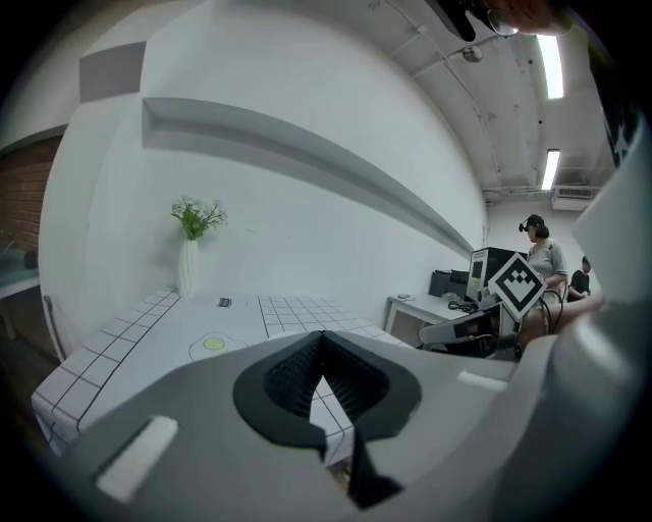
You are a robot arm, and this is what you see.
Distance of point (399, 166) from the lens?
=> about 28.8 inches
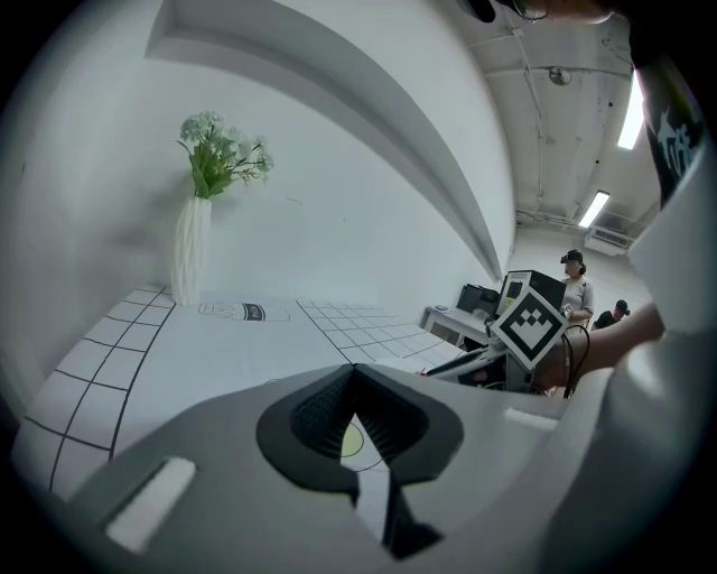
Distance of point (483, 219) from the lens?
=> about 37.2 inches
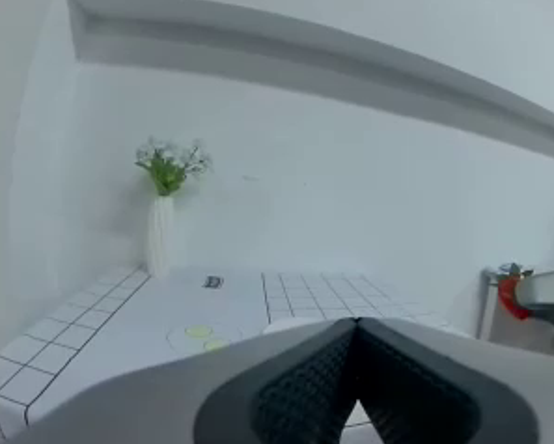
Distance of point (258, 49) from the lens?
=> about 27.7 inches
